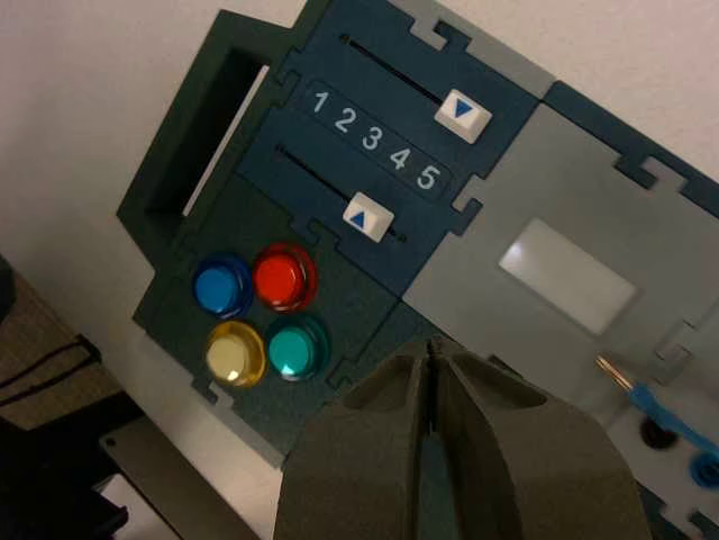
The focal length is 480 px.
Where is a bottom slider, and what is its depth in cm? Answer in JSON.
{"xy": [370, 217], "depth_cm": 19.6}
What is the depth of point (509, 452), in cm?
7.3
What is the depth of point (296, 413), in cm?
22.9
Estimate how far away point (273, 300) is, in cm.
21.6
